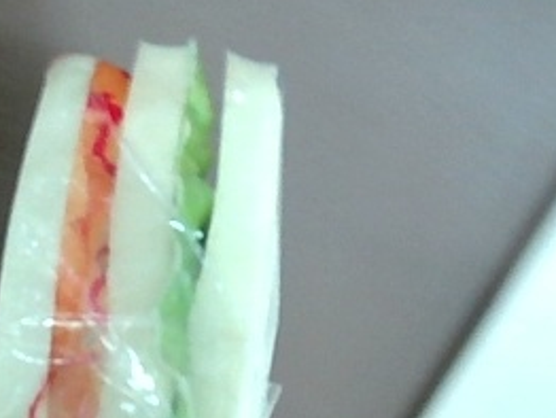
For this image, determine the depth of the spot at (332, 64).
It's 14.7 in away.
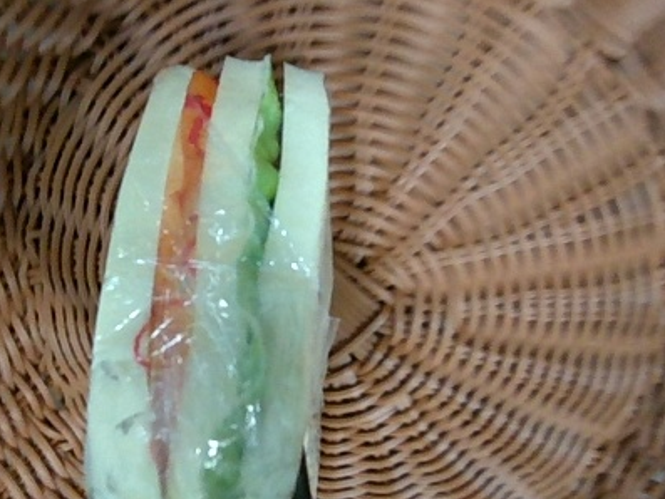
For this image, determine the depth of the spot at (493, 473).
It's 8.9 in away.
